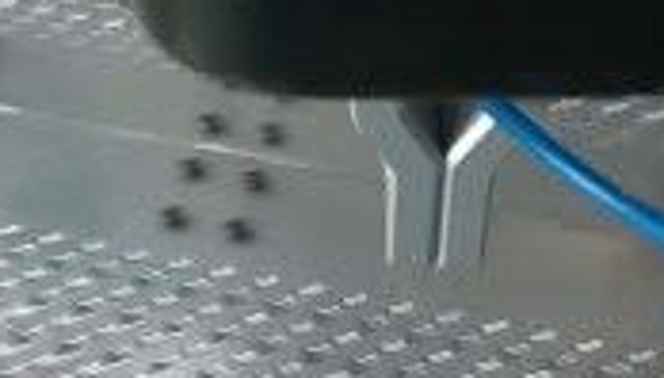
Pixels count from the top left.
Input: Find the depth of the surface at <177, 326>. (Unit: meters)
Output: About 0.492 meters.
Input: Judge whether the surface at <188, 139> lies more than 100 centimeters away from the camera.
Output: No.
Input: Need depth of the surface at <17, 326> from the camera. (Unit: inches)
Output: About 19.3 inches.
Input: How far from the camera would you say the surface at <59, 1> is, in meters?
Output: About 0.620 meters.
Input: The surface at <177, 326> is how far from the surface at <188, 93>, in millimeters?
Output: About 136 millimeters.
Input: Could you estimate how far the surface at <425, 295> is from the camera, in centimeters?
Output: About 49.8 centimeters.
